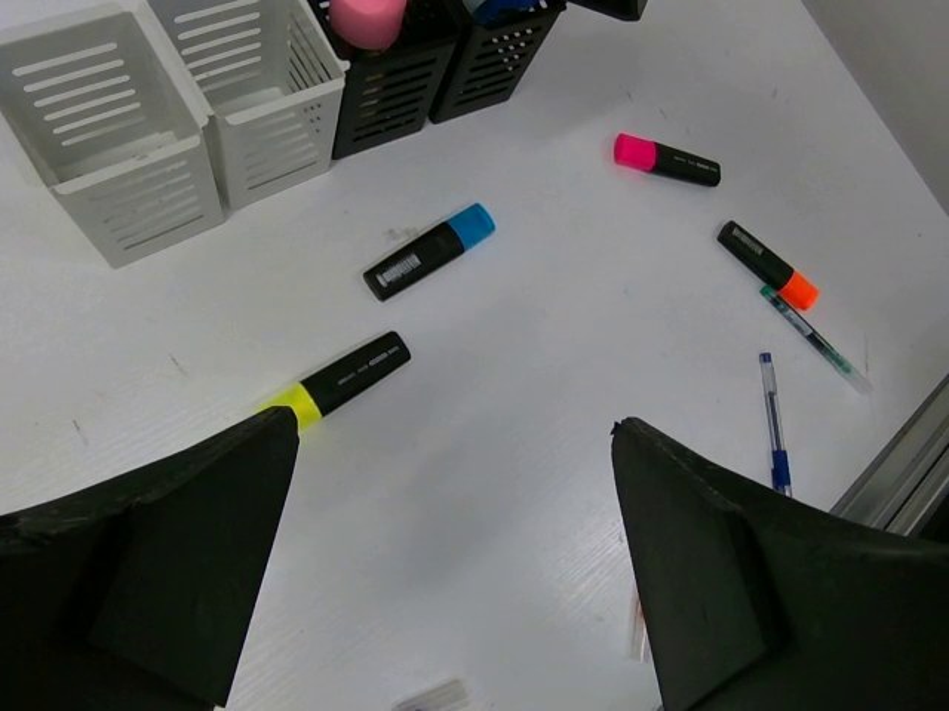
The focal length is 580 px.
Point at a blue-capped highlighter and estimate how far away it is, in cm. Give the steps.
Position in the image: (463, 230)
Edge pixels: (419, 236), (440, 267)
Size in the image = √((440 − 419)² + (267 − 236)²) = 37 px
Real size ≈ 2.6 cm
Depth = focal length × real size ÷ size in the image = 580 × 2.6 ÷ 37 = 40.8 cm
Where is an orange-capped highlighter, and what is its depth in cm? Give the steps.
Position in the image: (768, 267)
Edge pixels: (724, 228), (813, 305)
Size in the image = √((813 − 724)² + (305 − 228)²) = 118 px
Real size ≈ 10.7 cm
Depth = focal length × real size ÷ size in the image = 580 × 10.7 ÷ 118 = 52.6 cm
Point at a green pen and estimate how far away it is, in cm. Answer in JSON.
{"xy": [773, 296], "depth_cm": 52.1}
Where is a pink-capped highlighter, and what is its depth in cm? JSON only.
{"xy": [641, 154], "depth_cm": 49.5}
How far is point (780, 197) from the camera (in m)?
0.558
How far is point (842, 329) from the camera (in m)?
0.546
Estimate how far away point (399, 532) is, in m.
0.381
